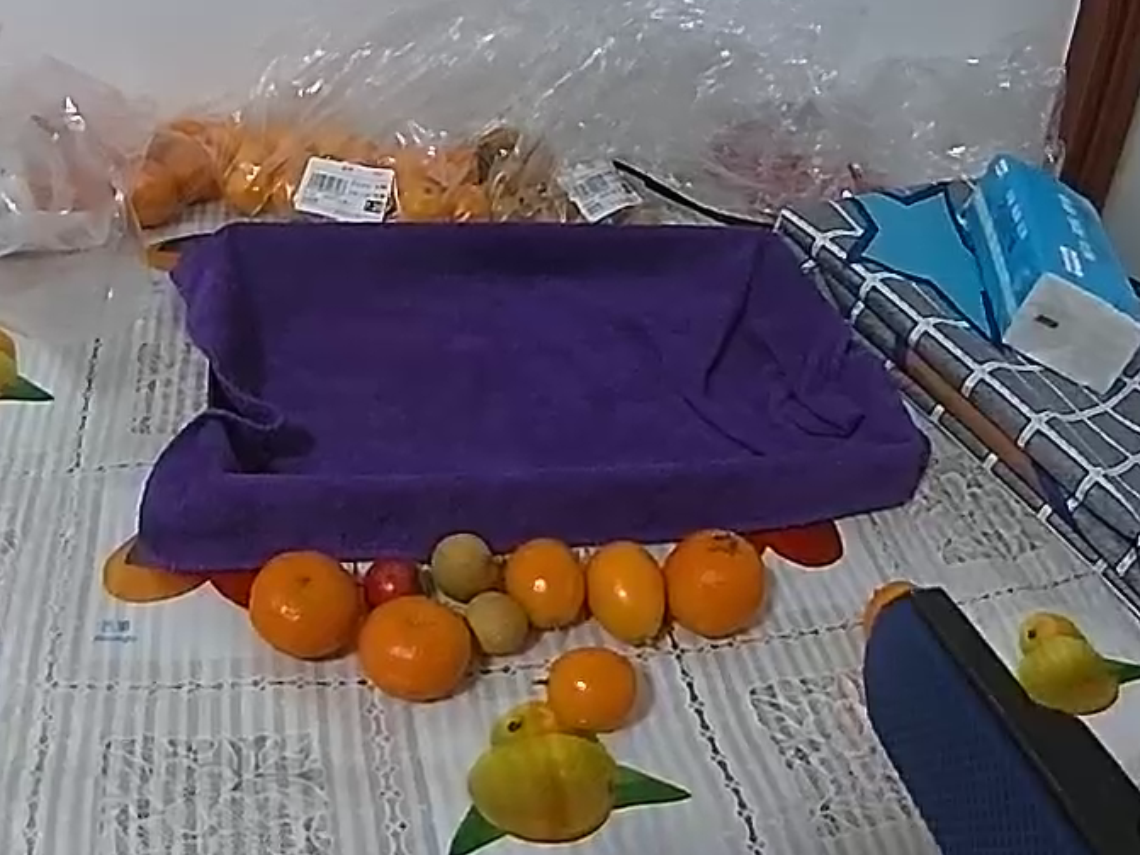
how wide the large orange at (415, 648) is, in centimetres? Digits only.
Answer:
4.2
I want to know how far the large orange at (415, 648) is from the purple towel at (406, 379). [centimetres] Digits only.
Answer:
18.3
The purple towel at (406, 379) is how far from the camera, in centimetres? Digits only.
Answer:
52.2
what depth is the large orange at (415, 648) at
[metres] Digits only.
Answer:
0.359
